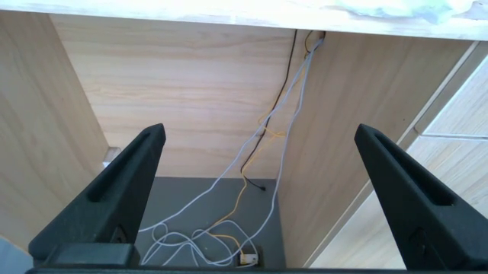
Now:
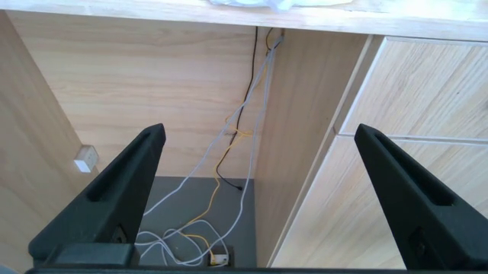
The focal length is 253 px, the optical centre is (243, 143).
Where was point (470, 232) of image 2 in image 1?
on the gripper
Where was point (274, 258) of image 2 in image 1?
[315, 258]
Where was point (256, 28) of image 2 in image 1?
[295, 31]
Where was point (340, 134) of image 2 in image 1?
[423, 134]
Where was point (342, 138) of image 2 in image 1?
[424, 139]
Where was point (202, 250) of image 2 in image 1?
[231, 250]
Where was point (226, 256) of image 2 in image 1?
[255, 256]
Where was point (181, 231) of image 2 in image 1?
[209, 232]
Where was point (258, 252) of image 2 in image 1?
[288, 251]
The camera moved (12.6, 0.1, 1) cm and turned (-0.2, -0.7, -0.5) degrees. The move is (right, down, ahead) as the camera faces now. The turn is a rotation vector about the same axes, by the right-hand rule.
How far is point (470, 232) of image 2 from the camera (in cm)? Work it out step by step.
In image 1: it moves with the camera, so can't triangulate
Estimated depth ≈ 7.3 cm
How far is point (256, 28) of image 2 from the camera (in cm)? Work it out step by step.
In image 1: (295, 31)
Lens distortion: small
Corrected for the turn = (295, 31) rotated by (0.2, 0.7, 0.5) degrees = (299, 30)
Disparity in x = 299 - 256 = 43 px
Pixels from centre = 299 - 243 = 56 px
Depth = (focal length × move right - pixels from centre × move ahead) / disparity = (253 × 12.6 - 56 × 1) / 43 = (3187.8 - 56) / 43 = 3131.8 / 43 = 72.8 cm
